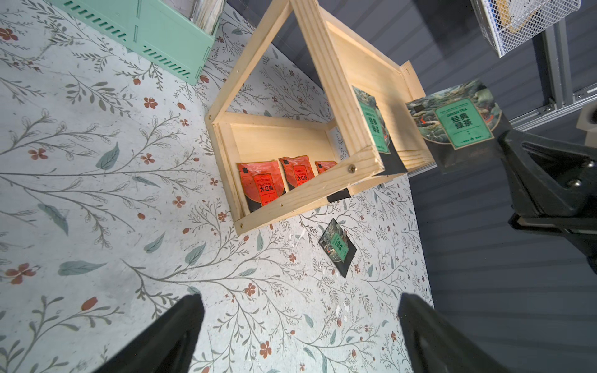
pre-approach end effector alignment for the green label near (461, 119):
Right: 0.17 m, then up: 0.05 m
remaining stroke from the fingertips to the green label near (461, 119):
0.16 m
